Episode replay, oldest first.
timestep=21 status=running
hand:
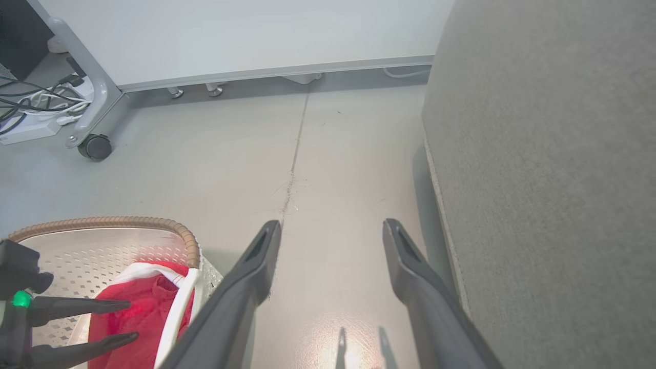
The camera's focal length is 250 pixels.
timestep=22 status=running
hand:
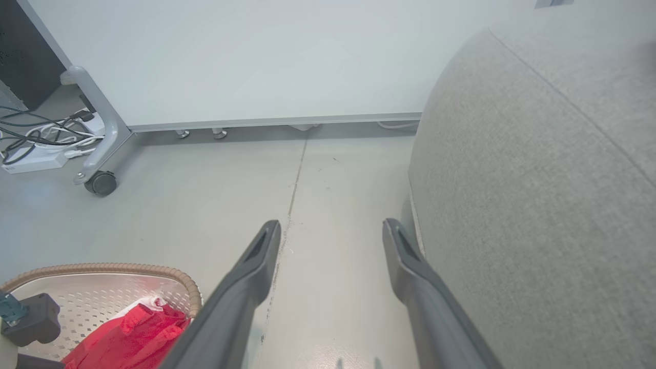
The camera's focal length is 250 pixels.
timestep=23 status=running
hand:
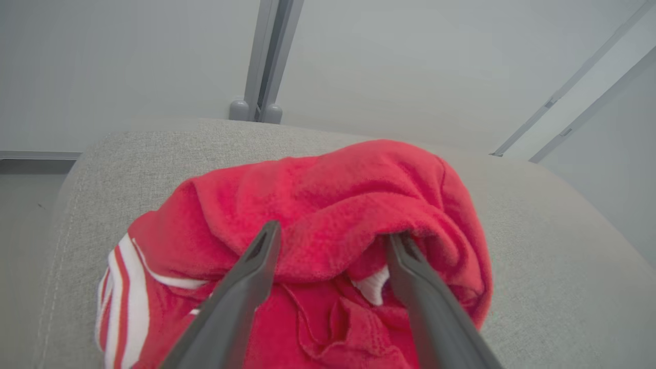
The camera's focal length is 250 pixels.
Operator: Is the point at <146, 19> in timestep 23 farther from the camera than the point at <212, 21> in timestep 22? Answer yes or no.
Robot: No
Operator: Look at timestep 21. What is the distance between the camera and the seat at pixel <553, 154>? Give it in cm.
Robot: 12.2 centimeters
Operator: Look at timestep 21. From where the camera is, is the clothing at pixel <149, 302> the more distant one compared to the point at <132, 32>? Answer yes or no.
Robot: No
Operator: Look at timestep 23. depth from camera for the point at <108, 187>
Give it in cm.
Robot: 17.6 centimeters
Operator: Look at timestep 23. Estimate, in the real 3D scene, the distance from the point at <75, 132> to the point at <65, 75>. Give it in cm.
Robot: 12.8 centimeters
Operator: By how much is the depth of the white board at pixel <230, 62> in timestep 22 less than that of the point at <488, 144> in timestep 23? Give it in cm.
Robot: 51.5 centimeters
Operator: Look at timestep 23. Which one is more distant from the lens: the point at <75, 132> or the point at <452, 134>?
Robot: The point at <452, 134>
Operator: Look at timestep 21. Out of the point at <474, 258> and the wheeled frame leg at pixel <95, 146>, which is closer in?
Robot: The point at <474, 258>
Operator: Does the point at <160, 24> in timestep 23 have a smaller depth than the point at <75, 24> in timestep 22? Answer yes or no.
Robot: Yes
